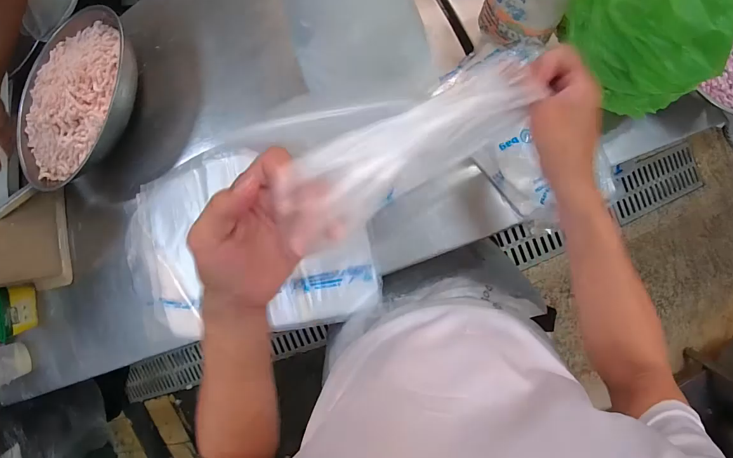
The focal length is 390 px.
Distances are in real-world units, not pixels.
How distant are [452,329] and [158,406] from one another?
1.723 meters

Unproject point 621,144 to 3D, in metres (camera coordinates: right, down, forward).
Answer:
(0.366, -0.131, 0.468)

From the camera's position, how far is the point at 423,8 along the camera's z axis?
530 millimetres

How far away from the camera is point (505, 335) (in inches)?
13.77

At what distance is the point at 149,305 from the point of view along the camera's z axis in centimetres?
52.9

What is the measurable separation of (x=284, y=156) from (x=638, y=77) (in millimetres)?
340

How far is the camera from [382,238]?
543 mm

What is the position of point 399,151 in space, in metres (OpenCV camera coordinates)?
(0.023, -0.054, 0.264)

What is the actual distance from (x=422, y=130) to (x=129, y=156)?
2.076 feet

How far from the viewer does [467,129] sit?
0.915ft

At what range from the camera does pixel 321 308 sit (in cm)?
55.9

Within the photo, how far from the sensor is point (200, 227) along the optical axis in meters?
0.248

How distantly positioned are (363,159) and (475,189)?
30.5cm

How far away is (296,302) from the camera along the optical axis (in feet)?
1.844

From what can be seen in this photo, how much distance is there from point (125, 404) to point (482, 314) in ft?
6.987

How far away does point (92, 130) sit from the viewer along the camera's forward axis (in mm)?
509

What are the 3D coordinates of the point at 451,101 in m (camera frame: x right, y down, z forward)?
(0.060, -0.091, 0.262)
